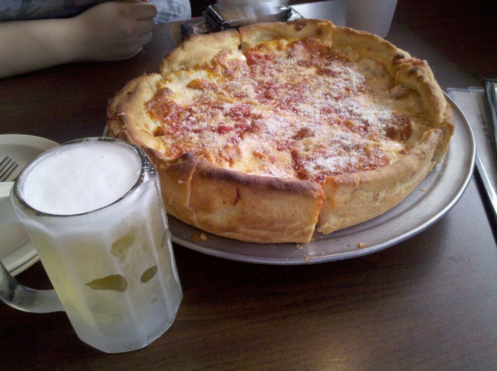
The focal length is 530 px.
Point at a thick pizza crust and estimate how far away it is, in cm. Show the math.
Pixel: (269, 193)
Opposite edges: (112, 134), (453, 131)
Size in the image = sqrt((453 - 112)^2 + (134 - 131)^2) = 341 px
Actual size: about 27.3 cm
Depth = focal length * actual size / size in the image = 530 * 27.3 / 341 = 42.4 cm
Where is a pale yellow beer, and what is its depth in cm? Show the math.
Pixel: (103, 241)
Opposite edges: (67, 144), (142, 346)
Size in the image = sqrt((142 - 67)^2 + (346 - 144)^2) = 215 px
Actual size: about 13.0 cm
Depth = focal length * actual size / size in the image = 530 * 13.0 / 215 = 32.0 cm
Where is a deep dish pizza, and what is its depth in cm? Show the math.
Pixel: (286, 129)
Opposite edges: (110, 131), (453, 124)
Size in the image = sqrt((453 - 110)^2 + (131 - 124)^2) = 343 px
Actual size: about 33.3 cm
Depth = focal length * actual size / size in the image = 530 * 33.3 / 343 = 51.5 cm
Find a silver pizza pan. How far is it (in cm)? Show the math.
Pixel: (365, 232)
Opposite edges: (186, 247), (471, 175)
Size in the image = sqrt((471 - 186)^2 + (247 - 175)^2) = 294 px
Actual size: about 23.4 cm
Depth = focal length * actual size / size in the image = 530 * 23.4 / 294 = 42.2 cm
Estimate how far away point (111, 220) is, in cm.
29.7
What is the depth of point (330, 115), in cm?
53.3
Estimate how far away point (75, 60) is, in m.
0.707
